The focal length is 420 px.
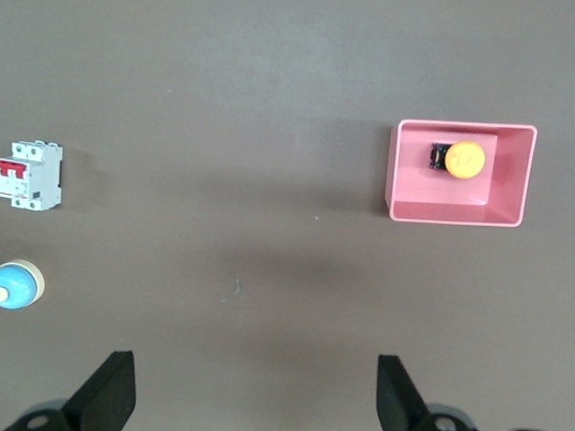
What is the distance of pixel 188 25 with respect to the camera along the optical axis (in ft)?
1.57

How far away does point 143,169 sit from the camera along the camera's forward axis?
519mm

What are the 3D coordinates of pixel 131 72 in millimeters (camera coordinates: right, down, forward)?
(-186, -172, 493)

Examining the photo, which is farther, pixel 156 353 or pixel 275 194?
pixel 156 353

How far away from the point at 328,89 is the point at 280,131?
0.07 metres

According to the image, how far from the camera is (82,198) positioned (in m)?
0.53

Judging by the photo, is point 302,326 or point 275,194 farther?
point 302,326

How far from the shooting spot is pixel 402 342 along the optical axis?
0.56 metres

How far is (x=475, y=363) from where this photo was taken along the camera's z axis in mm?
566

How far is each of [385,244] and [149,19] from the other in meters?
0.40

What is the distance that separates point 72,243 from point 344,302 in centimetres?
37.0

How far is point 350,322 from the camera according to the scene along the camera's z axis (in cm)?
55.9

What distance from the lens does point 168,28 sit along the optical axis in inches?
18.92

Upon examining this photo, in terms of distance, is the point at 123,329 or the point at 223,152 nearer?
the point at 223,152

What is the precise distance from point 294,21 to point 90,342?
0.51 m

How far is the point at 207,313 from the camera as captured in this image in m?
0.56

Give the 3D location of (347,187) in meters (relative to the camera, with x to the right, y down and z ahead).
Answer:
(0.075, -0.035, 0.517)

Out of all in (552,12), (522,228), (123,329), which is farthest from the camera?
(123,329)

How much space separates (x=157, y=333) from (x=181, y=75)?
34.4 cm

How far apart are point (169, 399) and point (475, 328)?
0.44 metres

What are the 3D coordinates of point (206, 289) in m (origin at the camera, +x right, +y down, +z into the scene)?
(-0.108, 0.099, 0.554)

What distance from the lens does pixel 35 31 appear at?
1.593 ft

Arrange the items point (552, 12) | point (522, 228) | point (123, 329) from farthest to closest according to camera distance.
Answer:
point (123, 329), point (522, 228), point (552, 12)
